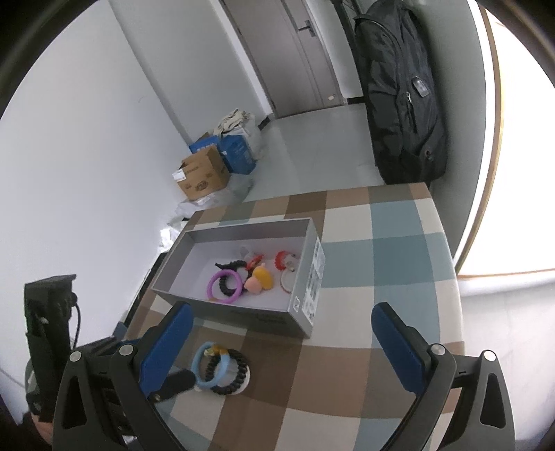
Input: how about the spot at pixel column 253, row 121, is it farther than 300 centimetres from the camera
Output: no
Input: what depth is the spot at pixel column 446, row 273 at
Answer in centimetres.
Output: 16.5 centimetres
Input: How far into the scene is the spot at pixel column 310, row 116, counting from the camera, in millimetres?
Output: 1990 millimetres
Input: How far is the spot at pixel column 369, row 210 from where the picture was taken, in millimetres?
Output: 264 millimetres
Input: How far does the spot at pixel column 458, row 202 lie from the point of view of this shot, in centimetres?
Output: 31.7 centimetres
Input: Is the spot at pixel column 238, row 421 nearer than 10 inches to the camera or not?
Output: yes
